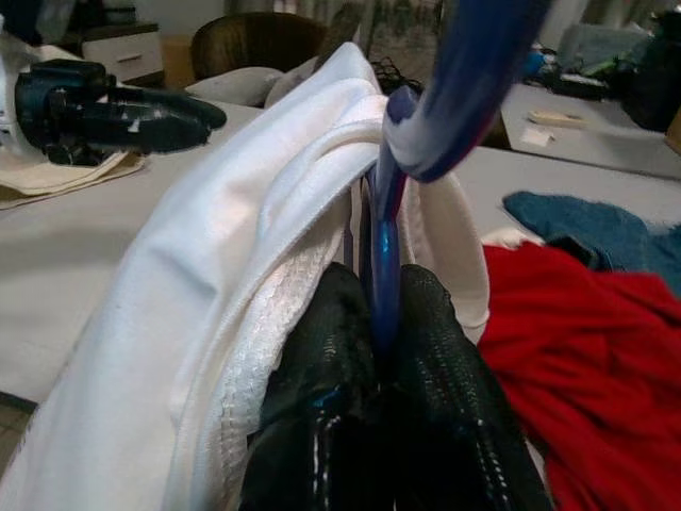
| front-most of the surface at <609, 455>, the surface at <389, 237> | the surface at <389, 237> |
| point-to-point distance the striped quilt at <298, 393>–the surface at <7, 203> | no striped quilt in view |
| pixel of the red garment | <596, 351> |
| nearer the camera, the surface at <657, 448> or the surface at <19, 343> | the surface at <657, 448> |
